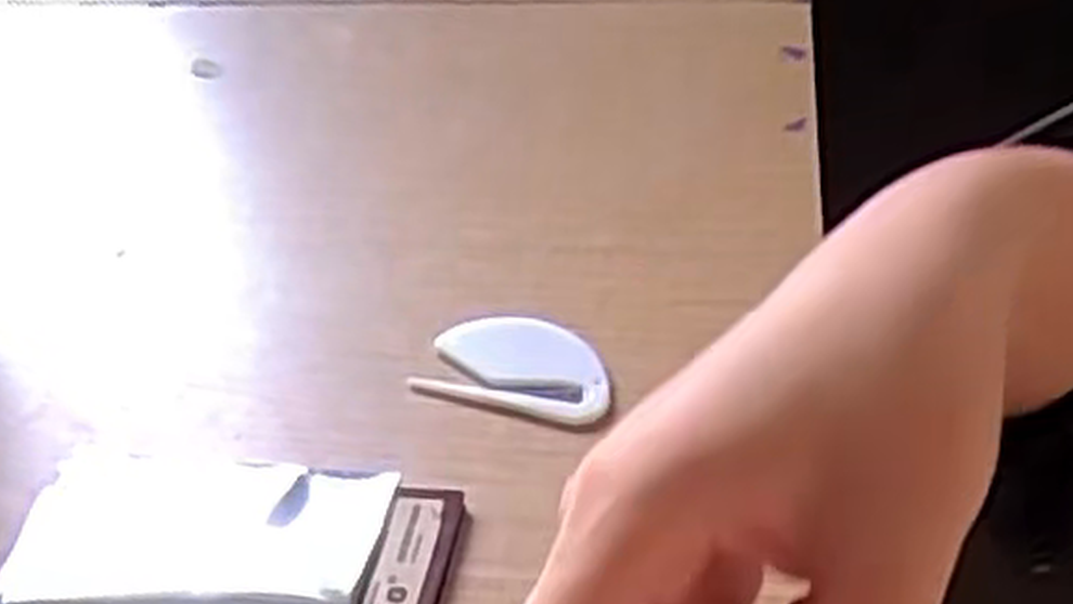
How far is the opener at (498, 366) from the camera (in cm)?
48.8
